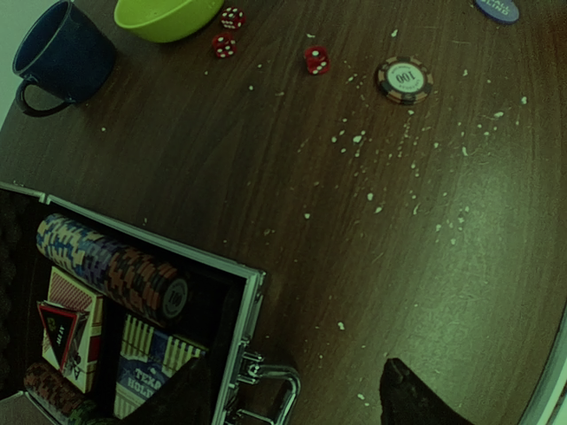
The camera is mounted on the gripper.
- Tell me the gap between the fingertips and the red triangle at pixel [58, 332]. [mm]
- roughly 204 mm
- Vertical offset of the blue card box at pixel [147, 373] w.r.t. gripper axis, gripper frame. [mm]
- 74 mm down.
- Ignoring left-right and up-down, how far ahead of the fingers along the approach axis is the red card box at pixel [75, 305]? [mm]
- 78 mm ahead.
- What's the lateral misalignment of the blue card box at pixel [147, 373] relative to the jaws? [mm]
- Roughly 98 mm to the left for the blue card box at pixel [147, 373].
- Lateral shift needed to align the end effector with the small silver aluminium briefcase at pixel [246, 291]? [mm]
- Around 26 mm to the left.
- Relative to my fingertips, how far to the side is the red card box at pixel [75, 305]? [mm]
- It's 171 mm to the left.
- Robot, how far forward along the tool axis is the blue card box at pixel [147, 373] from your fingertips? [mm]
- Around 46 mm to go.
